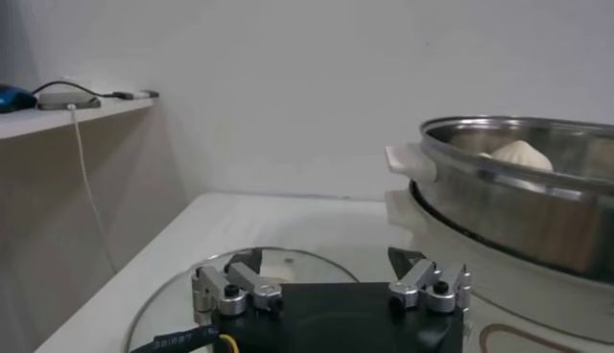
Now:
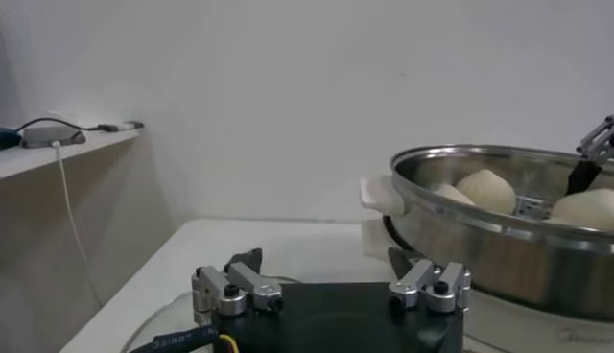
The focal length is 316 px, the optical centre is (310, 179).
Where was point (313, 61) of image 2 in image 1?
[334, 28]
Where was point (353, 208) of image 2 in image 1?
[370, 184]
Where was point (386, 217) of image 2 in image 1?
[413, 186]
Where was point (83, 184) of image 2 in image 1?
[99, 153]
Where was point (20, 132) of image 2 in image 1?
[36, 95]
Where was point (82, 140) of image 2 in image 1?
[98, 105]
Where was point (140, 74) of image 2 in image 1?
[155, 40]
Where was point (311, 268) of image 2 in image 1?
[327, 241]
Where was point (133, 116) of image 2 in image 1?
[148, 85]
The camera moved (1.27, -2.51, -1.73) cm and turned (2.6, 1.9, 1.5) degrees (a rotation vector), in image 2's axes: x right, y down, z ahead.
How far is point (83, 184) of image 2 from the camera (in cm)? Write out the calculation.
Same point in image 1: (99, 153)
Lens distortion: small
Corrected for the turn = (99, 153) rotated by (-2.6, -1.9, -1.5) degrees = (84, 173)
Disparity in y = 173 - 184 = -11 px
Pixels from centre = 173 - 179 = -6 px
Depth = (focal length * move down - pixels from centre * move ahead) / disparity = (316 * (-2.51) - (-6) * (-1.73)) / (-11) = (-793.16 - 10.38) / (-11) = -803.54 / (-11) = 73.0 cm
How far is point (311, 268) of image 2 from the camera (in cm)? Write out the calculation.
Same point in image 1: (327, 241)
Lens distortion: small
Corrected for the turn = (327, 241) rotated by (-2.6, -1.9, -1.5) degrees = (318, 256)
Disparity in y = 256 - 268 = -12 px
Pixels from centre = 256 - 179 = 77 px
Depth = (focal length * move down - pixels from centre * move ahead) / disparity = (316 * (-2.51) - 77 * (-1.73)) / (-12) = (-793.16 - (-133.21)) / (-12) = -659.95 / (-12) = 55.0 cm
